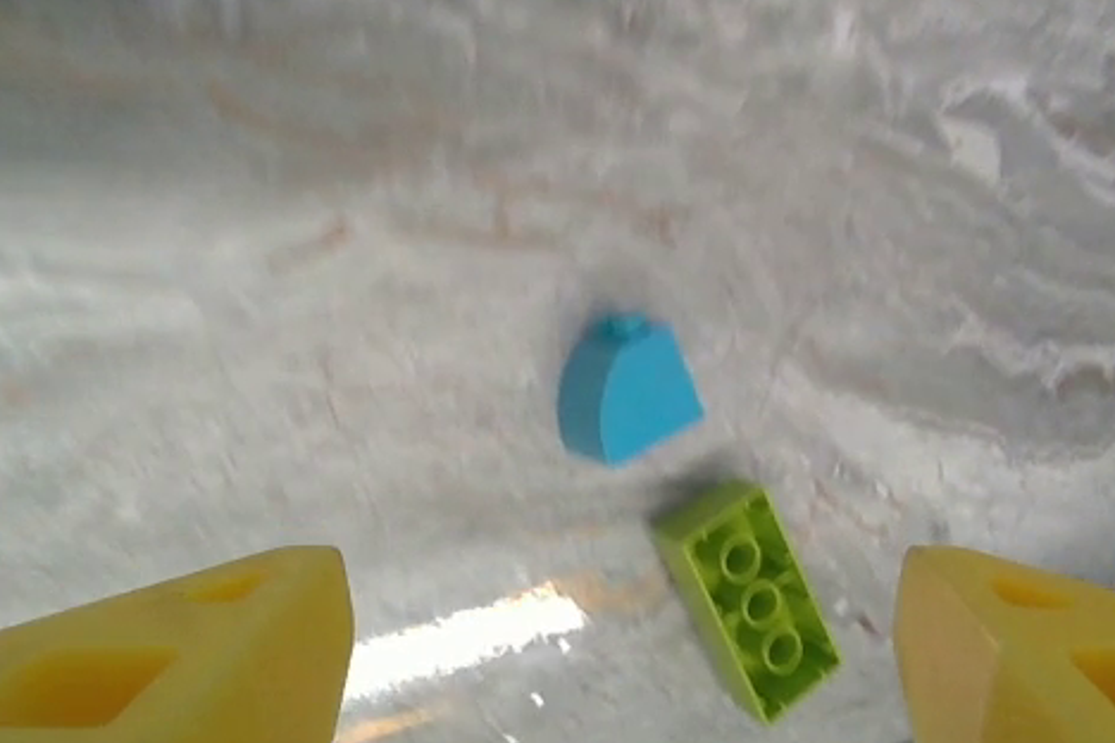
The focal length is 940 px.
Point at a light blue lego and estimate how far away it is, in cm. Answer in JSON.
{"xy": [627, 398], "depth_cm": 24.9}
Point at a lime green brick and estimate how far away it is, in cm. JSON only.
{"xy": [732, 565], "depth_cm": 27.8}
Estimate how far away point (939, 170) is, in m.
0.34
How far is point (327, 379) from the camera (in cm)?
24.7
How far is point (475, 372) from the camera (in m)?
0.26
